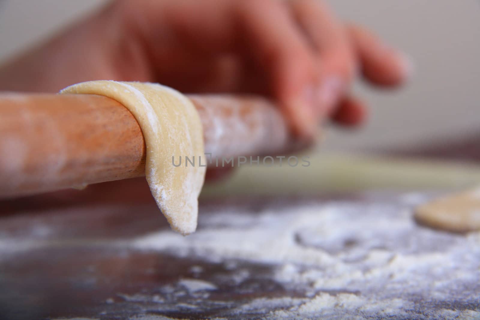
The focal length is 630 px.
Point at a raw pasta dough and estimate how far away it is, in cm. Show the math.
Location: (163, 144)
Edge pixels: (132, 82), (196, 227)
Apparent size = √((196 − 132)² + (227 − 82)²) = 158 px
Actual size ≈ 5.5 cm
Distance = focal length × actual size ÷ apparent size = 630 × 5.5 ÷ 158 = 21.9 cm
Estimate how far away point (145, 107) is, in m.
0.212
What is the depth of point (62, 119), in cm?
19.5
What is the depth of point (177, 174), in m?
0.221
